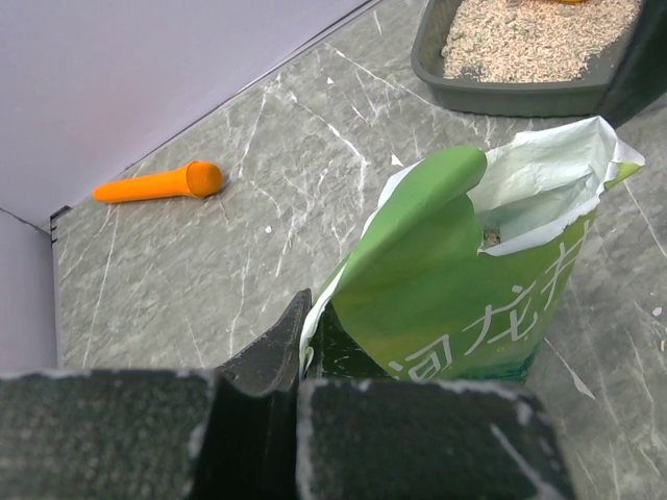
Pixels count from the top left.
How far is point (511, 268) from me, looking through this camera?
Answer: 16.9 cm.
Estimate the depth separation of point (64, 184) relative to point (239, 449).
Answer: 63.6 cm.
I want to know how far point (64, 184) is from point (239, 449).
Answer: 78.7 cm.
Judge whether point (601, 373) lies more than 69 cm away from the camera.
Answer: No.
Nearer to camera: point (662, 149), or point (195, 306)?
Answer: Point (662, 149).
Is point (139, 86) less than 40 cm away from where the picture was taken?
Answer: No.
